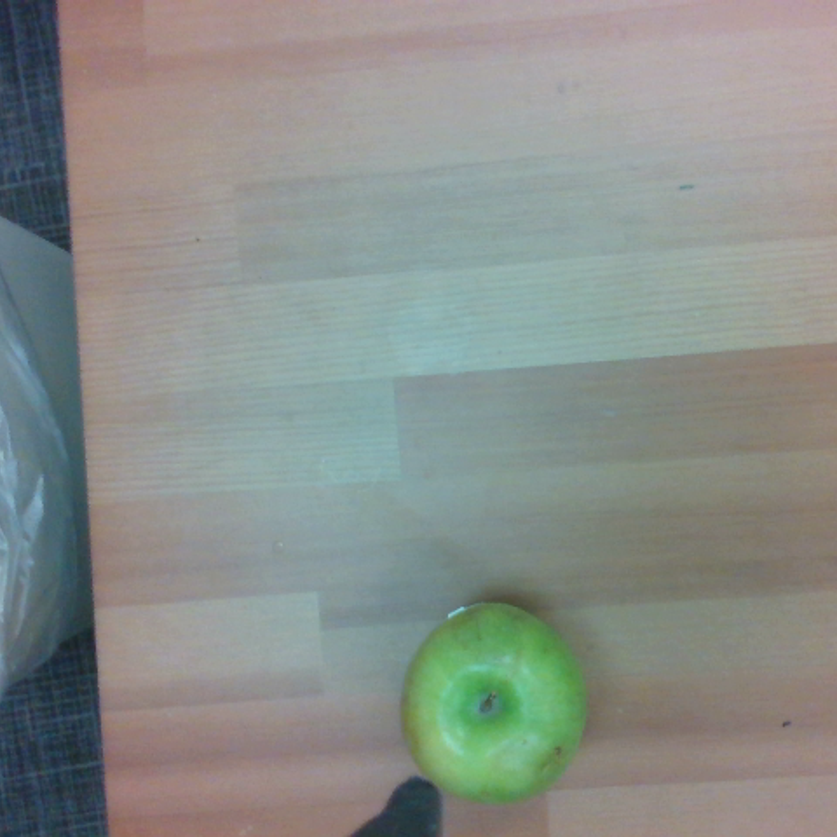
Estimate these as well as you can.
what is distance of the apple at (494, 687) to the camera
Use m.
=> 0.377 metres
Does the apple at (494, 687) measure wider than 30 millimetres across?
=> Yes
